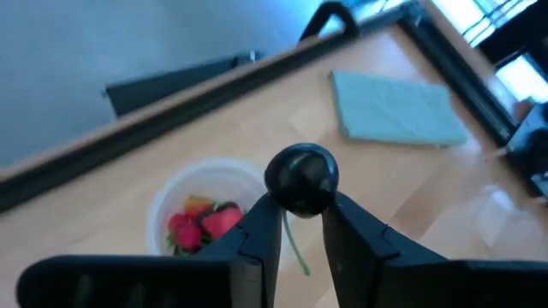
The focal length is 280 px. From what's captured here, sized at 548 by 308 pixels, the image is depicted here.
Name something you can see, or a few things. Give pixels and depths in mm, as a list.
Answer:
- dark maroon berry [301,181]: 93 mm
- thin green stem [294,248]: 313 mm

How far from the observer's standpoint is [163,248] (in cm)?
19.9

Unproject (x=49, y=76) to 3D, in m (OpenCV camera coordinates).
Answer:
(-0.906, -0.320, 1.092)

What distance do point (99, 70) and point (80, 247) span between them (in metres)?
1.190

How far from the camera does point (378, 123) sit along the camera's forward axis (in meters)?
0.425

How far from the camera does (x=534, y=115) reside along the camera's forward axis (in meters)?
0.548

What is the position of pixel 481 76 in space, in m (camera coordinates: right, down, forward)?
(0.432, -0.169, 0.577)

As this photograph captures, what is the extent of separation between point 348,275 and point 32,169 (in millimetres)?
291

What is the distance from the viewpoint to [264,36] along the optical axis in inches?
62.45

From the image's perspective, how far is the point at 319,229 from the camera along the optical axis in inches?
13.20

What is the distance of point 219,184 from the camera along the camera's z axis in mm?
248

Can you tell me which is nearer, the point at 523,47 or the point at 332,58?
the point at 332,58

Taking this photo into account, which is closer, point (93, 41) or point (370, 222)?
point (370, 222)

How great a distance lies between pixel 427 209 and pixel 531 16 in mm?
585

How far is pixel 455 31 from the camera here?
2.099 ft

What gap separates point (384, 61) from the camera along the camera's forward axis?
503 millimetres

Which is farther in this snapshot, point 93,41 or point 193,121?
point 93,41

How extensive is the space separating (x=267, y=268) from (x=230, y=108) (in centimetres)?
30.0
